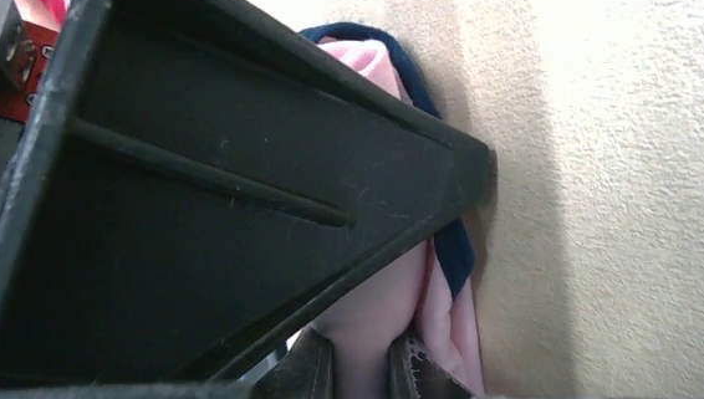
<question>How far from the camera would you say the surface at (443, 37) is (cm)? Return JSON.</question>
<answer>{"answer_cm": 12.3}</answer>
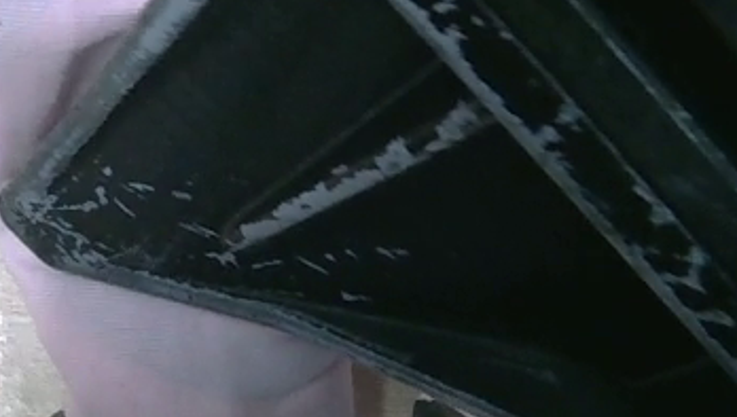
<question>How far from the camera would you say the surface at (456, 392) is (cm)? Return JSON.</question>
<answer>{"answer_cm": 10.0}</answer>
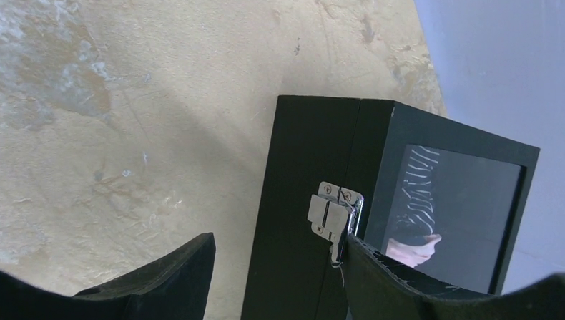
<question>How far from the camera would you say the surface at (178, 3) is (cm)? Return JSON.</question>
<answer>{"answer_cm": 17.4}</answer>
